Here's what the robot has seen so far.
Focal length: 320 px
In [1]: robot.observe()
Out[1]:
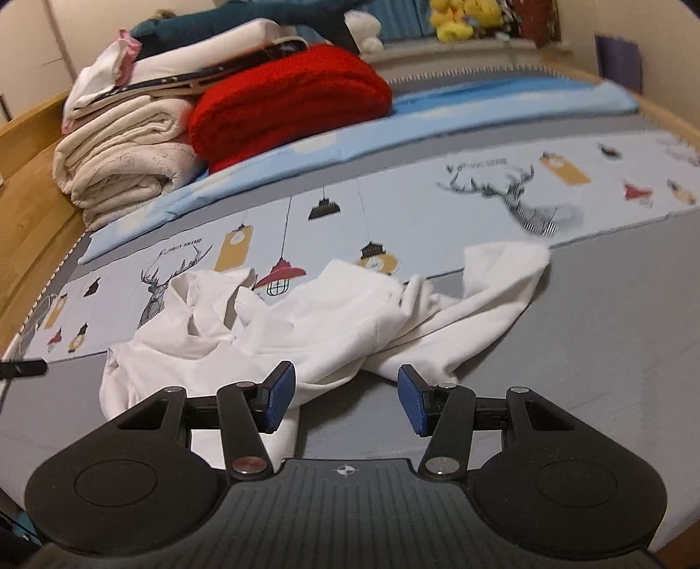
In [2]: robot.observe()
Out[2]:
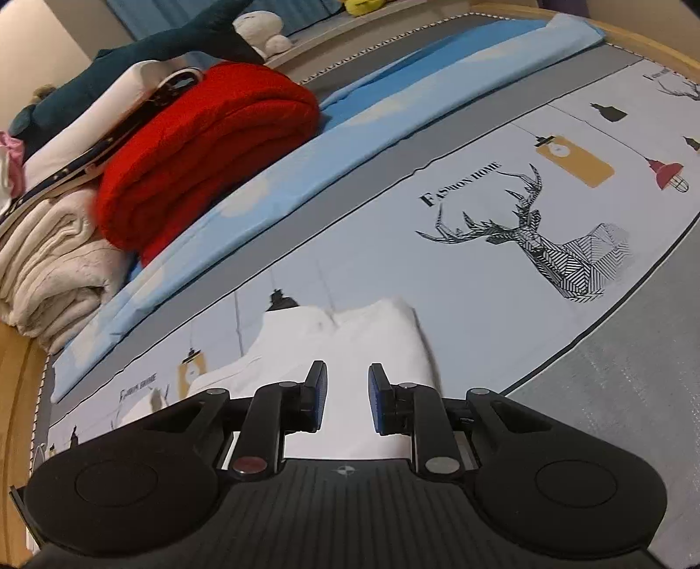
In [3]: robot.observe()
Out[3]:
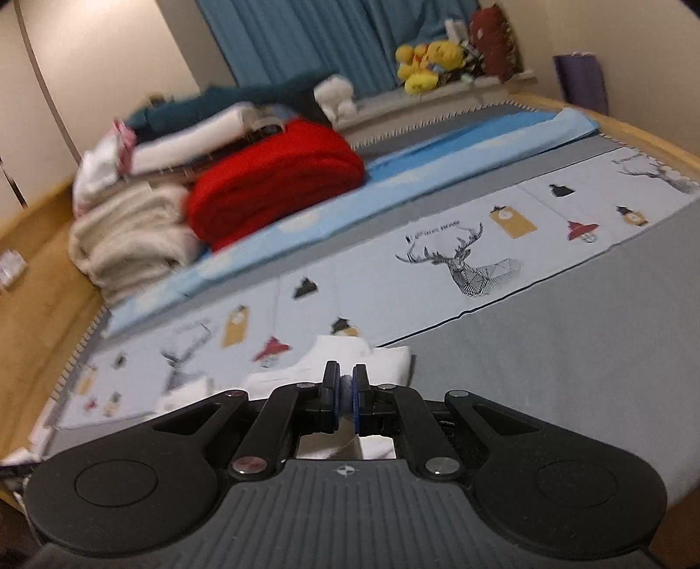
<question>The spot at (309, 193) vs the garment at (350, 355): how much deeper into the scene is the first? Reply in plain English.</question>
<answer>by 49.0 centimetres</answer>
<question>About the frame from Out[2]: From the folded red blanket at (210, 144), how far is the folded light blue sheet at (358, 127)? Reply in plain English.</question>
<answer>My estimate is 30.1 centimetres.</answer>
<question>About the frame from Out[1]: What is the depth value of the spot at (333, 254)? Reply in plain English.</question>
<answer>Depth: 46.4 centimetres.</answer>
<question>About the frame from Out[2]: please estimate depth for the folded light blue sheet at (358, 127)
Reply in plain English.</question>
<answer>Maybe 56.9 centimetres.</answer>
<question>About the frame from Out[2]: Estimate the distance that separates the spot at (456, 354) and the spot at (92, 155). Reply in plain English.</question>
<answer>About 87.1 centimetres, straight-line.</answer>
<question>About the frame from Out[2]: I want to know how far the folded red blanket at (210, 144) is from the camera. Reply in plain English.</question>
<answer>I'd estimate 57.8 centimetres.</answer>
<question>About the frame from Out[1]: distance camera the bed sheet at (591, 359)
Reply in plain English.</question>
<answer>Roughly 24.5 centimetres from the viewpoint.</answer>
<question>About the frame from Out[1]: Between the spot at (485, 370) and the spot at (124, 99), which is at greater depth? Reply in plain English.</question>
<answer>The spot at (124, 99) is the more distant one.</answer>
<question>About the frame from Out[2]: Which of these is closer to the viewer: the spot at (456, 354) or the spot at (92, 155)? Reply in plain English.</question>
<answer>That's the spot at (456, 354).</answer>
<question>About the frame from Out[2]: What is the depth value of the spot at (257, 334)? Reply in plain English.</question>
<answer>41.6 centimetres.</answer>
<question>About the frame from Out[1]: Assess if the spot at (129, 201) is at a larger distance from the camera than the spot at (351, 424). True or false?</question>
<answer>true</answer>
